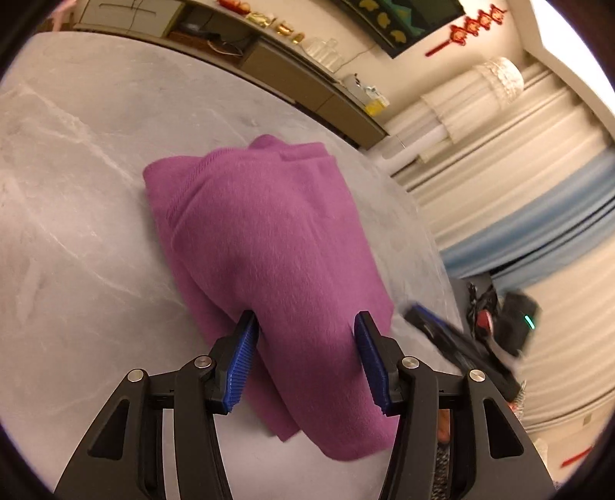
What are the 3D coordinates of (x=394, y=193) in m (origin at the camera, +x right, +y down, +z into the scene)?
(0.271, -0.184, 0.661)

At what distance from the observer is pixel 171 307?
15.0cm

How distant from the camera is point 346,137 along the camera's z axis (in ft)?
5.584

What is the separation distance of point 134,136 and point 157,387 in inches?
9.21

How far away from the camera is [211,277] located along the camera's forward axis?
12.0 centimetres

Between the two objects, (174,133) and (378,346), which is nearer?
(378,346)

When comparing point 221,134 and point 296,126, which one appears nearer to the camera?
point 221,134

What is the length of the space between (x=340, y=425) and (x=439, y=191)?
2130mm

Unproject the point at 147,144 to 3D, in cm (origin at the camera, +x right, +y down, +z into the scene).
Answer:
(-15.8, -11.1, 18.2)

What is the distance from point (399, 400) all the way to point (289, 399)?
0.225 ft

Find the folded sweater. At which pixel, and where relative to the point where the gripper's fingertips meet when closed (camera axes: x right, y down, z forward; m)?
(269,246), offset (-0.016, -0.039, -0.017)

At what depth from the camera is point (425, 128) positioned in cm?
155.4

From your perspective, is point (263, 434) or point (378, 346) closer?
point (378, 346)

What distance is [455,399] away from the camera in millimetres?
60

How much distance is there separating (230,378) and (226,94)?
1.280 ft

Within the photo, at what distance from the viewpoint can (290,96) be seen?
1.289m

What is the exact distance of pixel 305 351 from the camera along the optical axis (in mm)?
104

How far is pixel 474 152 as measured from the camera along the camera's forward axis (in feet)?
4.947
